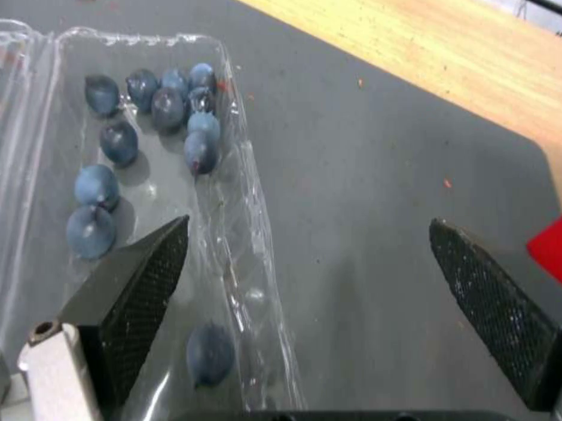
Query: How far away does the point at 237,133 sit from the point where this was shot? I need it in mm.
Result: about 204mm
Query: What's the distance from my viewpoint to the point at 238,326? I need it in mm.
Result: about 144mm
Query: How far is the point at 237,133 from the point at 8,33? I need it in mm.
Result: about 173mm
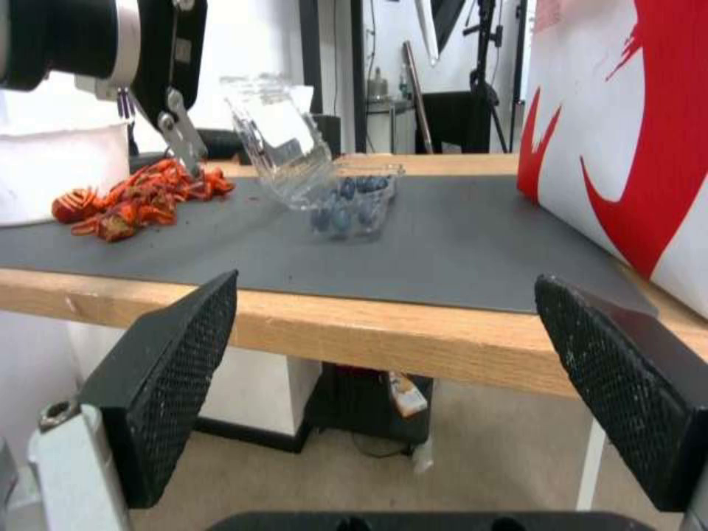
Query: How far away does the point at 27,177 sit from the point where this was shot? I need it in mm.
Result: about 442mm
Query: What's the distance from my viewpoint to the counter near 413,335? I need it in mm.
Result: about 209mm
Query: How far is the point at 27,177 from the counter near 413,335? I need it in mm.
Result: about 514mm
